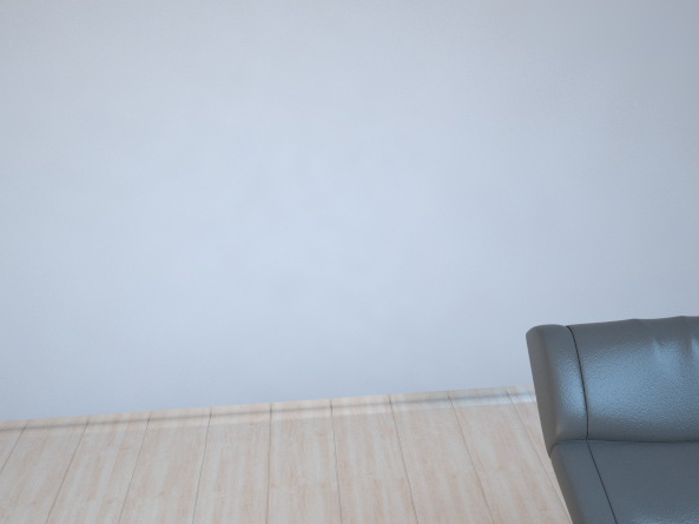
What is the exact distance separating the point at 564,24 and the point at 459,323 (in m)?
1.24

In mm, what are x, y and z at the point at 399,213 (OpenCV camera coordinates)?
(196, -189, 4124)

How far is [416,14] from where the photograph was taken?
391 centimetres

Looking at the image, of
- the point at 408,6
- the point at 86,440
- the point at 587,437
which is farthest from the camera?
the point at 86,440

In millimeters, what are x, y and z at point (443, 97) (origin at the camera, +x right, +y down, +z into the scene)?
(360, -627, 4001)

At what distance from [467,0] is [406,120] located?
19.5 inches

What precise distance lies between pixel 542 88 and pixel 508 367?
1158 mm

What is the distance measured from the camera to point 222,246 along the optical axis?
4122 mm

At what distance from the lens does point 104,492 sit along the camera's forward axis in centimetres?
375

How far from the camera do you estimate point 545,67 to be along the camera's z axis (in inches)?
157

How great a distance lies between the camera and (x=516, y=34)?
3.95 metres

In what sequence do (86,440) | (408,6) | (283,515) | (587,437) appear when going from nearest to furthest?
1. (587,437)
2. (283,515)
3. (408,6)
4. (86,440)

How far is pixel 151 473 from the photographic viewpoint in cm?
387

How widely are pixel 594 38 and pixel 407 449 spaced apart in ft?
5.63

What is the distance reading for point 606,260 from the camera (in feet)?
13.9

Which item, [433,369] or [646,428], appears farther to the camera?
[433,369]

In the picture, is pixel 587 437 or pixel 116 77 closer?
pixel 587 437

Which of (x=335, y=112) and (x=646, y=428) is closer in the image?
(x=646, y=428)

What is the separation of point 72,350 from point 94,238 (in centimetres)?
48

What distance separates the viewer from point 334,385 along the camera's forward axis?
14.2 feet

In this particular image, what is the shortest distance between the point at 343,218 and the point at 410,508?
1.19 meters

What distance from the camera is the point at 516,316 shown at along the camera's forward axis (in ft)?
14.0

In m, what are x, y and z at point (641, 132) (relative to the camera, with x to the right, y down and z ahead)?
(1.15, -0.51, 4.08)
